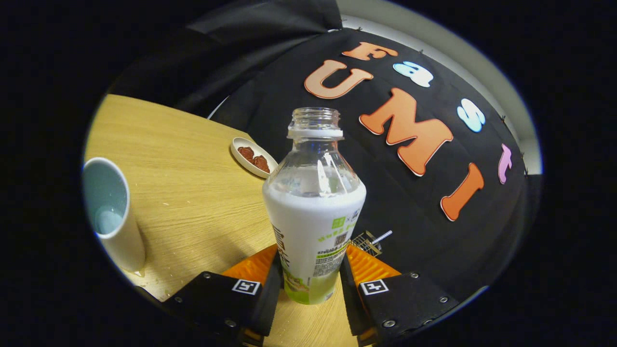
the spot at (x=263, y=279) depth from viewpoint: 79 mm.
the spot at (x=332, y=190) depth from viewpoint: 72 mm.
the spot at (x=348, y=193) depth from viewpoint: 73 mm.
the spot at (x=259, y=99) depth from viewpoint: 718 mm.
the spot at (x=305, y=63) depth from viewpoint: 652 mm.
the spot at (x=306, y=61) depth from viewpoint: 652 mm.
